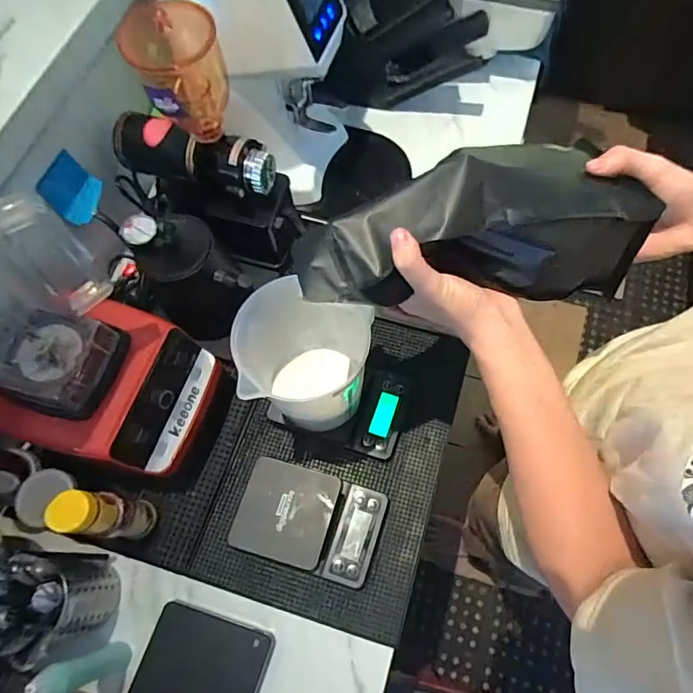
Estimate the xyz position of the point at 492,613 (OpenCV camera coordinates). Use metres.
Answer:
(0.407, 0.743, 1.245)

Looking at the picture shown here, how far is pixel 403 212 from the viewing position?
40.7 centimetres

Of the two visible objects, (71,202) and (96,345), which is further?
(71,202)

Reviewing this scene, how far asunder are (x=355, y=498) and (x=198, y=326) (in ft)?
1.121

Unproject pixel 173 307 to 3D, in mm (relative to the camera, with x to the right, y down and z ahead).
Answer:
(-242, -53, 691)

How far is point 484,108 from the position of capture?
3.112 feet

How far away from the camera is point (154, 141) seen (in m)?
0.668

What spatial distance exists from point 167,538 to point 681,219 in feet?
2.334

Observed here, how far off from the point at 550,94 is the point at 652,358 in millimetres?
1761

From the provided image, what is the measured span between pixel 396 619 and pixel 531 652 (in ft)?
2.868

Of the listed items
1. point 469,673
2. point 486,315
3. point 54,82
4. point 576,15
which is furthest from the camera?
point 576,15

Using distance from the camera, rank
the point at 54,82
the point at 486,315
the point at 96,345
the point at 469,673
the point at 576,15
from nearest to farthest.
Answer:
1. the point at 486,315
2. the point at 96,345
3. the point at 54,82
4. the point at 469,673
5. the point at 576,15

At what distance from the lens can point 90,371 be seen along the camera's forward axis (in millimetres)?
545

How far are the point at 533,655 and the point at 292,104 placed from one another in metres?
1.398

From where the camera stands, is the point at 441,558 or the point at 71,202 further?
the point at 441,558

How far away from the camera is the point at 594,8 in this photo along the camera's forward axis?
152.4cm

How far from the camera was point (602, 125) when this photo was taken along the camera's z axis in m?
1.817

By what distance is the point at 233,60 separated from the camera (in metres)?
0.654

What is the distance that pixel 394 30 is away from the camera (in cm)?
84.2

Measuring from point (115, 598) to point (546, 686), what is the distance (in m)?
1.124

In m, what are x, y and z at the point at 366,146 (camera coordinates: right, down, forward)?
(0.042, -0.383, 0.944)

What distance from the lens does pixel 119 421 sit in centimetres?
56.0

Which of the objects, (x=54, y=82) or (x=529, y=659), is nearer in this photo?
(x=54, y=82)
